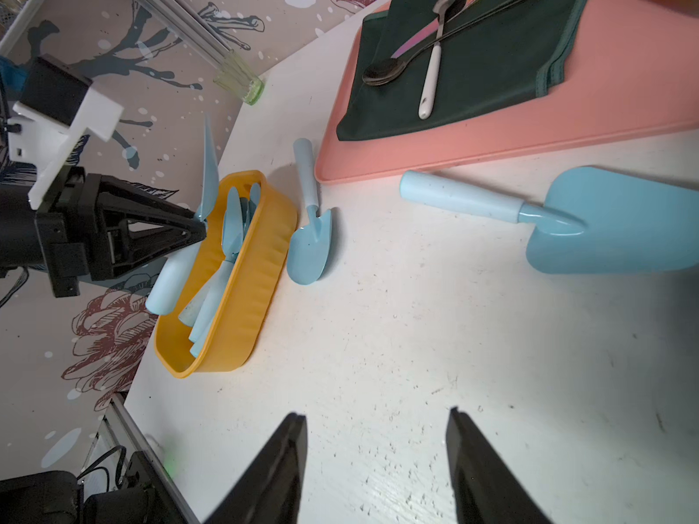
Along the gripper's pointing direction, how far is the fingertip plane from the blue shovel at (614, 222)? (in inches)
4.3

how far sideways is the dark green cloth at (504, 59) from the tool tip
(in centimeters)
right by 11.7

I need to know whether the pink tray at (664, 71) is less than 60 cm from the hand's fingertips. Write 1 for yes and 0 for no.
1

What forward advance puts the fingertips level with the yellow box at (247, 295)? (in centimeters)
22.4

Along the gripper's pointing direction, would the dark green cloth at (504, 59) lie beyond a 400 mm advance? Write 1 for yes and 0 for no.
0

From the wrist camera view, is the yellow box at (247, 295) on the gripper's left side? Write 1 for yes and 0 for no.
1

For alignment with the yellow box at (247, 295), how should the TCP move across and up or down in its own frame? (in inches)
left by 5.8, then down by 4.0

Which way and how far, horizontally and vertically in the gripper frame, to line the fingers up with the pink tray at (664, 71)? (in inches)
right by 7.5, then up by 4.1

